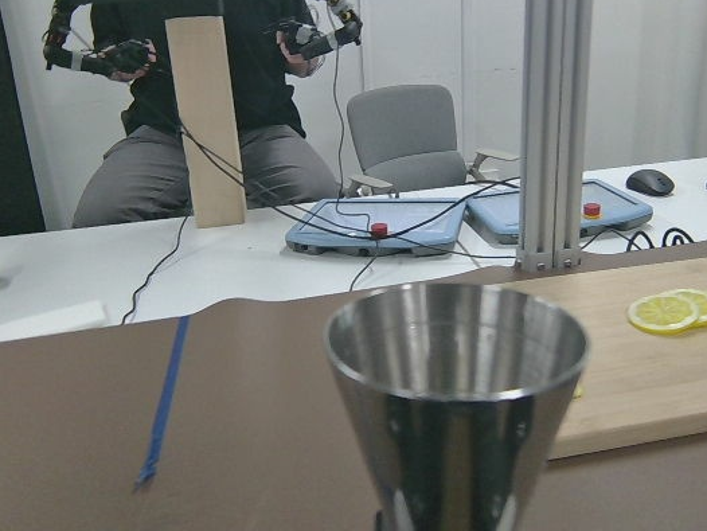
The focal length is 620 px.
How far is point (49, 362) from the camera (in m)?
0.572
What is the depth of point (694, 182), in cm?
134.8
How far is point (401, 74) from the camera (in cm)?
256.4
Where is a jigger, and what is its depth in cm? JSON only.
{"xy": [456, 375], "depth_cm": 14.6}
